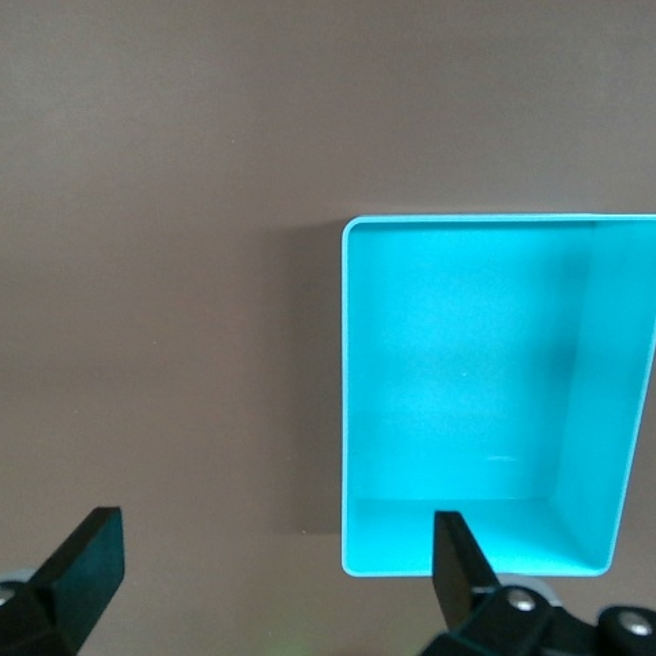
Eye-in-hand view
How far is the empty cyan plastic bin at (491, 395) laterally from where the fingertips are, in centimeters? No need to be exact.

Right 19cm.

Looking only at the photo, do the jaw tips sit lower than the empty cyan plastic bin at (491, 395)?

Yes.

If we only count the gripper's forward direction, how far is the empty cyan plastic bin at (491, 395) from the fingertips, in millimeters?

~360mm.

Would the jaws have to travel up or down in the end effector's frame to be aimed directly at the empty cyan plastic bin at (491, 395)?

Down.

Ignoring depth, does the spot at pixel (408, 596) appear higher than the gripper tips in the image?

No.

